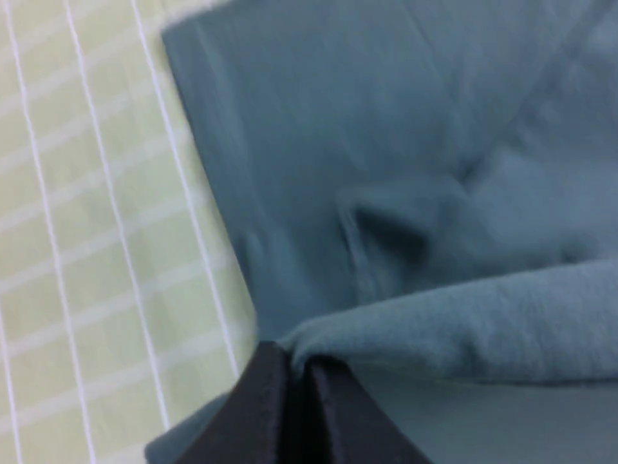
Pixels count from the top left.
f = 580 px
Operator: Okay, the spot at pixel 449,193 versus the point at 26,345: which one's closer to the camera? Answer in a sentence.
Robot: The spot at pixel 449,193 sits closer.
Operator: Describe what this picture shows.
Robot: A blurry close-up shows folded, rumpled blue-green fabric with a dark gripper at the bottom edge, over a pale surface marked with a grid of lines.
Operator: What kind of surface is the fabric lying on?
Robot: It is lying on a pale, yellowish-green surface with a grid of whitish lines.
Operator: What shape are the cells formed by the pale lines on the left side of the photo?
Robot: Four-sided, roughly rectangular
